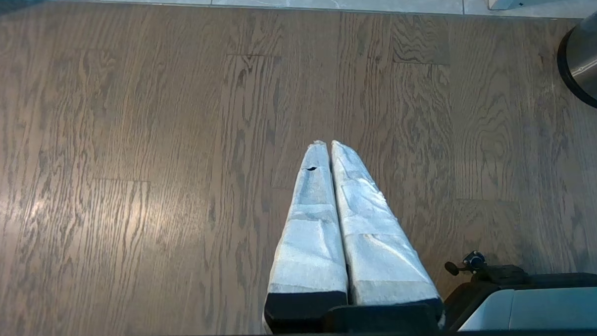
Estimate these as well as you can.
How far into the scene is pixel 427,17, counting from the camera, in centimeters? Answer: Approximately 78.4 centimeters
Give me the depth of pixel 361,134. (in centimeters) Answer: Approximately 72.3 centimeters
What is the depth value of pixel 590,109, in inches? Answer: Approximately 28.4 inches
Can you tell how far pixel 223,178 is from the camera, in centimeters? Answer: Approximately 70.7 centimeters
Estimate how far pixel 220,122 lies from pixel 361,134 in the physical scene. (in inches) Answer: Approximately 12.7 inches
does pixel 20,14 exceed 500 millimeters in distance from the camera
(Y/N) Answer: Y
